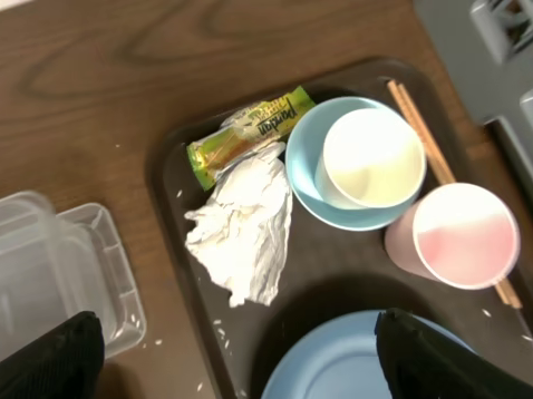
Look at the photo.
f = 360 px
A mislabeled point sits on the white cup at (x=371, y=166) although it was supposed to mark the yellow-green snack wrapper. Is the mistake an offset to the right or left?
right

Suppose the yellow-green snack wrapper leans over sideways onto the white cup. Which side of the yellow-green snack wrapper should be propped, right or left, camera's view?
right

